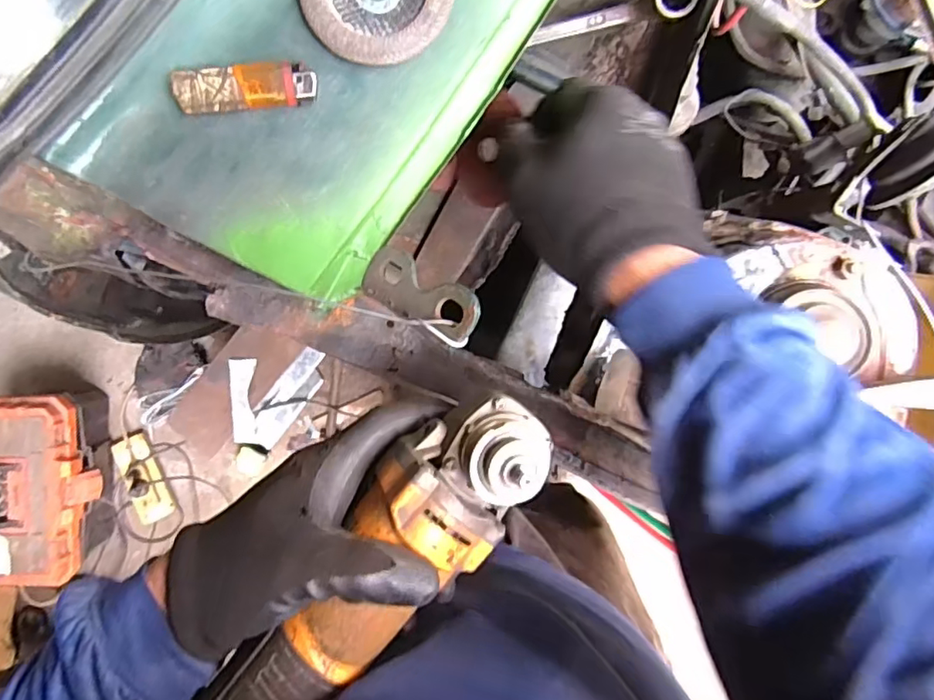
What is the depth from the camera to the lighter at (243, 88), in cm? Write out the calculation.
Edges: (171, 94), (318, 80)
True size across the view ≈ 8.2 cm
Apparent size = √((318 − 171)² + (94 − 80)²) = 148 px
Focal length ≈ 570 px
Distance = focal length × true size / apparent size = 570 × 8.2 / 148 = 31.6 cm
